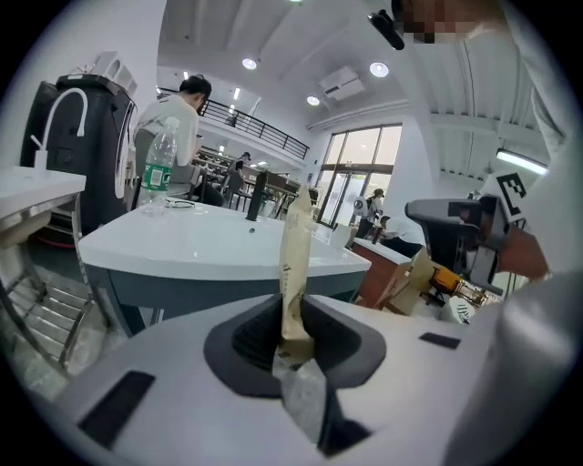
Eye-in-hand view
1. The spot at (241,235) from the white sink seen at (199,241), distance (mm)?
I get 118 mm.
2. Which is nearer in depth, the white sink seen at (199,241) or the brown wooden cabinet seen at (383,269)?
The white sink is in front.
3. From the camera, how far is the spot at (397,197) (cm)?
310.8 cm.
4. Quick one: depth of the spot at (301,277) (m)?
I'd estimate 0.097 m.
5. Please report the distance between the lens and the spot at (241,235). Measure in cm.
Roughly 33.2 cm.
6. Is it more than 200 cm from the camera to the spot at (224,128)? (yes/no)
Yes.
